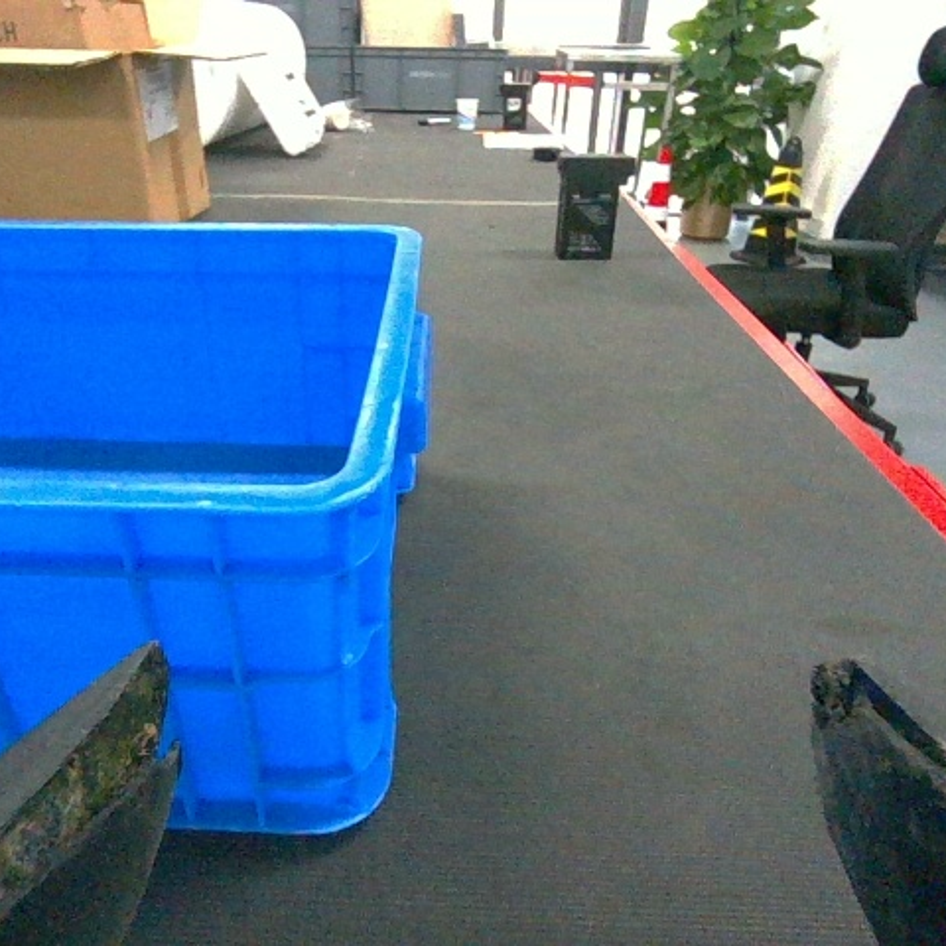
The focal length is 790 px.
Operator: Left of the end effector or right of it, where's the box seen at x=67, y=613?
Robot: left
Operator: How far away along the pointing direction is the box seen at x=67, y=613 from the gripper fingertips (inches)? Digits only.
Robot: 5.0
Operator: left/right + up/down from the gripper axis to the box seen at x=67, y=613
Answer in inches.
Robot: left by 4.9 and down by 3.7
